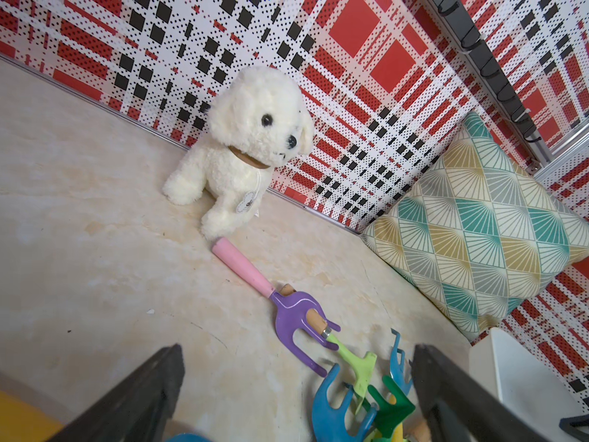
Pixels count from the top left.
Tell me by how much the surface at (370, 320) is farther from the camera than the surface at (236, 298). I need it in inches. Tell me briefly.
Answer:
5.8 inches.
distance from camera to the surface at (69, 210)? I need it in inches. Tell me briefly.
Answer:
Close to 10.7 inches.
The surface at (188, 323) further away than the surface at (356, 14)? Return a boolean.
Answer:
False
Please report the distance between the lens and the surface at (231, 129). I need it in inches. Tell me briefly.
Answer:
11.5 inches.
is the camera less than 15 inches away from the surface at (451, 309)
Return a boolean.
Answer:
False
